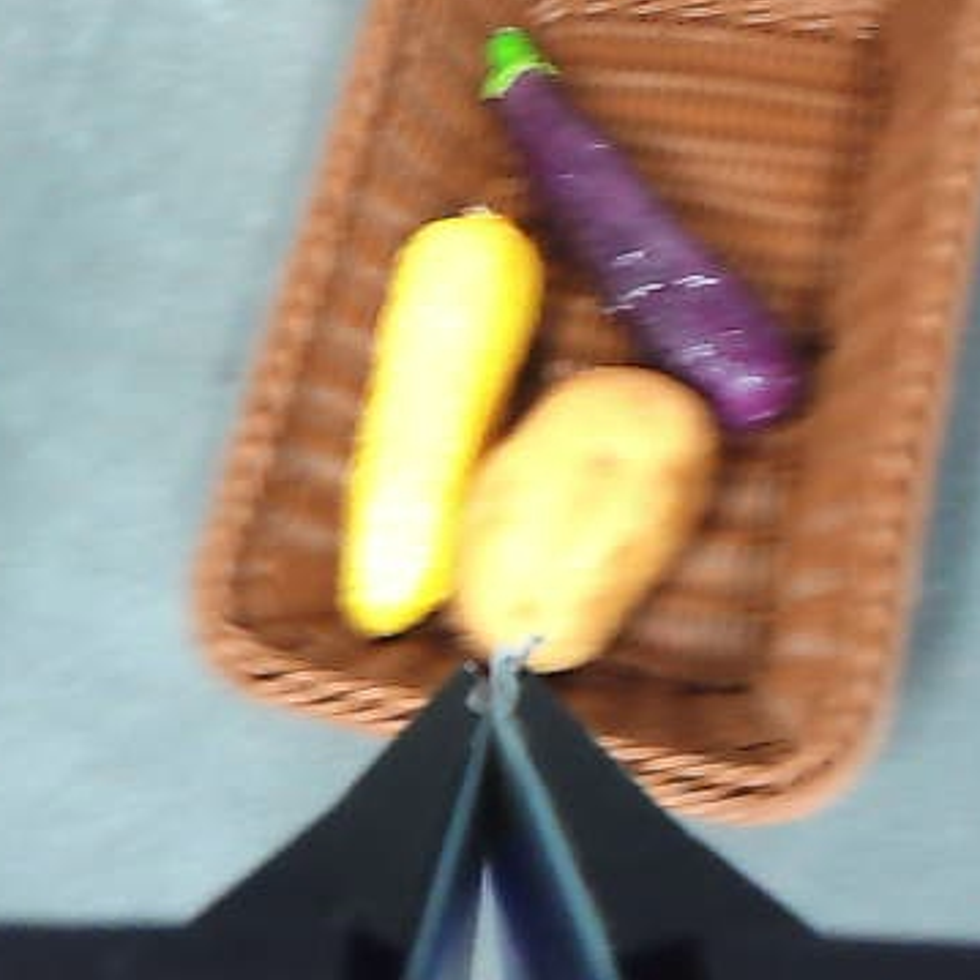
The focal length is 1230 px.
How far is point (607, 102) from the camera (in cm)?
43.1
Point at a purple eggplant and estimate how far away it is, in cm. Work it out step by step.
Position in the image: (648, 244)
Endpoints: (584, 273), (664, 203)
Size in pixels = sqrt((664 - 584)^2 + (273 - 203)^2) = 106 px
True size ≈ 3.2 cm
Depth = focal length * true size / size in pixels = 1230 * 3.2 / 106 = 37.1 cm
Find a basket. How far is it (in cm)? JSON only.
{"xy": [896, 162], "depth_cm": 38.4}
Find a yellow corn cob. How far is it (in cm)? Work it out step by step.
Position in the image: (438, 413)
Endpoints: (365, 635), (489, 213)
Size in pixels = sqrt((489 - 365)^2 + (635 - 213)^2) = 440 px
True size ≈ 13.3 cm
Depth = focal length * true size / size in pixels = 1230 * 13.3 / 440 = 37.2 cm
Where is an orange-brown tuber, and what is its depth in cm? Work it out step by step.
Position in the image: (588, 509)
Endpoints: (470, 646), (682, 385)
Size in pixels = sqrt((682 - 470)^2 + (646 - 385)^2) = 336 px
True size ≈ 9.4 cm
Depth = focal length * true size / size in pixels = 1230 * 9.4 / 336 = 34.4 cm
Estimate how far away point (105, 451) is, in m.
0.433
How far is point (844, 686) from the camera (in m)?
0.310
